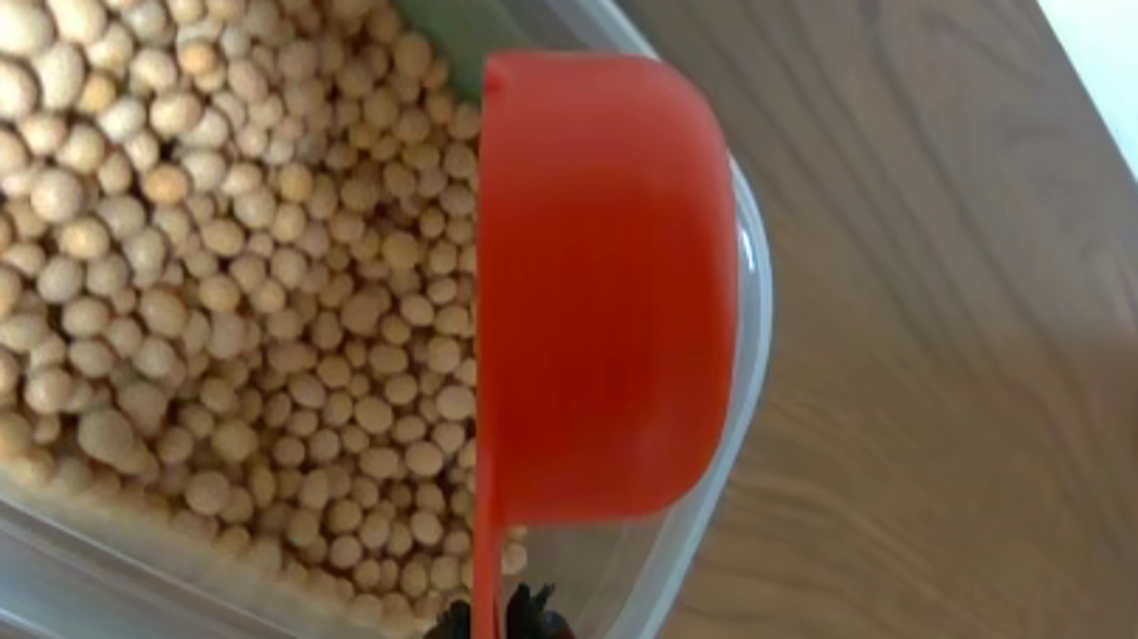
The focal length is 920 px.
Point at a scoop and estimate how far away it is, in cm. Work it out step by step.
Location: (604, 204)
Edges: (478, 365), (731, 369)
Span in pixels = sqrt((731 - 478)^2 + (369 - 365)^2) = 253 px
Physical span: about 2.7 cm
Distance from the camera = focal length * physical span / span in pixels = 920 * 2.7 / 253 = 9.8 cm
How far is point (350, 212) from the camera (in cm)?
15.6
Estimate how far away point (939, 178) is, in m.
0.347
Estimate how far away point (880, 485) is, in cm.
34.1
